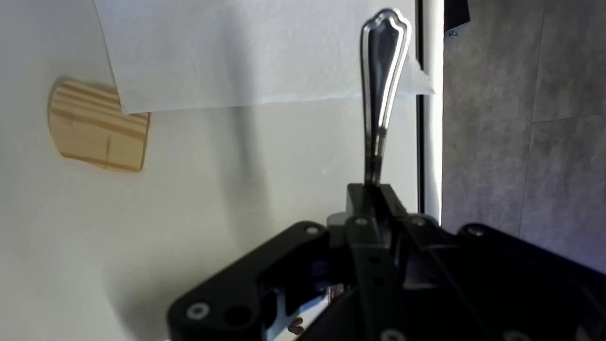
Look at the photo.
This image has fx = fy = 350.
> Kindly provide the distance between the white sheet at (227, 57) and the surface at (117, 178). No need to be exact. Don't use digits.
Fourteen centimetres.
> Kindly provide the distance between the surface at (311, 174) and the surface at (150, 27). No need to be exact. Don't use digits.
Sixteen centimetres.
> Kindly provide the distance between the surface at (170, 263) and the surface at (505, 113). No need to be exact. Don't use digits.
One hundred nineteen centimetres.
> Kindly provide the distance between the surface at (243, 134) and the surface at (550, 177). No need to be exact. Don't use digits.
One hundred thirty-five centimetres.
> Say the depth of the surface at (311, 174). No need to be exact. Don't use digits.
Thirty centimetres.
